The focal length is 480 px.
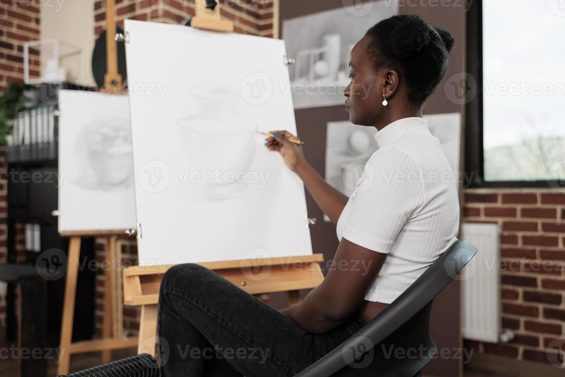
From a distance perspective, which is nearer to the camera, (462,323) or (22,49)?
(462,323)

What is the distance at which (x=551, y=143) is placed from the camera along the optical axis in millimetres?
2361

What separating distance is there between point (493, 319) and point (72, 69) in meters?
2.92

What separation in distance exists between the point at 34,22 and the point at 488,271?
10.8ft

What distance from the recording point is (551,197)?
2.28 metres

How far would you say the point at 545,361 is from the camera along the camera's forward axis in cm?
229

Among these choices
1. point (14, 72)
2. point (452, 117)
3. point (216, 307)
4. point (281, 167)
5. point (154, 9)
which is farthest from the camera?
point (14, 72)

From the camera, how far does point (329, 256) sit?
231cm

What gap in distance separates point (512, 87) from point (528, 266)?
91 cm

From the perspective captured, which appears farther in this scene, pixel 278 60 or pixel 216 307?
pixel 278 60

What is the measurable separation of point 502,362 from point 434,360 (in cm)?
46

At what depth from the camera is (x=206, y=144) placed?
1507 mm

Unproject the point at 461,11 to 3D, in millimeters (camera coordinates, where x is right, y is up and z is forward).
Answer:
(755, 744, 2002)

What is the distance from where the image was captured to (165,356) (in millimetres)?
1146

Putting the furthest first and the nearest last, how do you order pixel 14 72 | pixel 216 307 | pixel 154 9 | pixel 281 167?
pixel 14 72 → pixel 154 9 → pixel 281 167 → pixel 216 307

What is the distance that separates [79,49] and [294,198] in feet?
7.17

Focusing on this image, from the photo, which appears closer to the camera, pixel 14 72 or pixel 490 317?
pixel 490 317

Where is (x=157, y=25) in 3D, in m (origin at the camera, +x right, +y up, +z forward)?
(-0.40, 0.52, 1.52)

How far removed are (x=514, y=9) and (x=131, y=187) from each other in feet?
6.87

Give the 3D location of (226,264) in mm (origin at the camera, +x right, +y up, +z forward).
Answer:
(-166, -227, 1414)

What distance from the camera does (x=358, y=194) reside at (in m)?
0.97

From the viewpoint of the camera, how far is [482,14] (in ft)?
8.21

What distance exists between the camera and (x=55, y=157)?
260 cm
